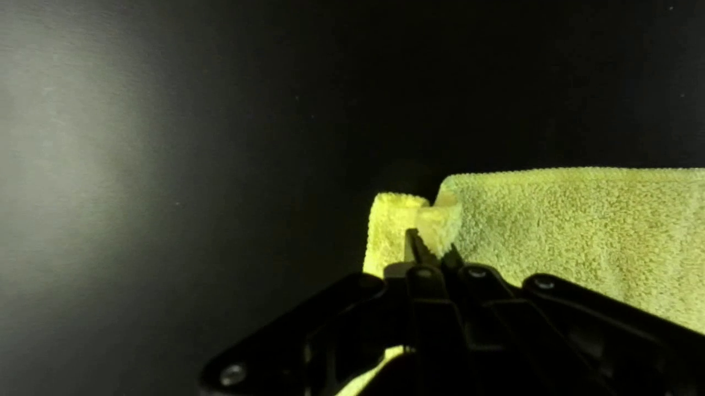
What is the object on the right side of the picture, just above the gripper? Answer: It is a yellow cloth that looks like a towel.
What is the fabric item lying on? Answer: A dark, flat surface.
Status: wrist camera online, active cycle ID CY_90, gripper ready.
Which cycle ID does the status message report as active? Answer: The active cycle ID is CY_90.
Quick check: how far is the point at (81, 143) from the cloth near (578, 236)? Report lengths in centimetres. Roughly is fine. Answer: 22 cm
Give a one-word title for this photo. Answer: Grasping
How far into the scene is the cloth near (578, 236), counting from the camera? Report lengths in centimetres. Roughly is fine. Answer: 18 cm
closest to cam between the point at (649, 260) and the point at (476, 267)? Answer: the point at (476, 267)
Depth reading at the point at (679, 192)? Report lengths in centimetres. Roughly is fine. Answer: 18 cm
